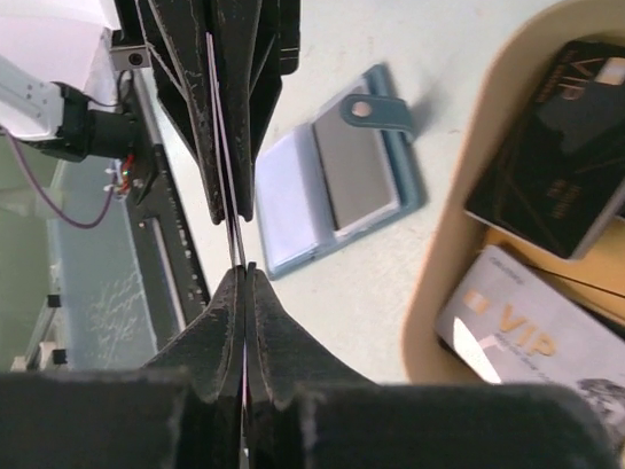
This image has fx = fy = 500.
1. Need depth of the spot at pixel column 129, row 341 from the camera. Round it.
Approx. 0.64 m.
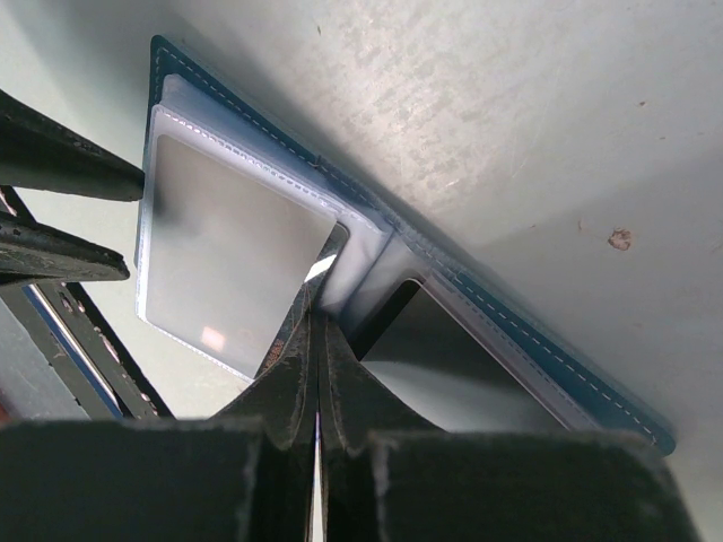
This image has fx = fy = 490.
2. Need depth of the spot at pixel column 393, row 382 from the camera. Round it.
Approx. 0.14 m.
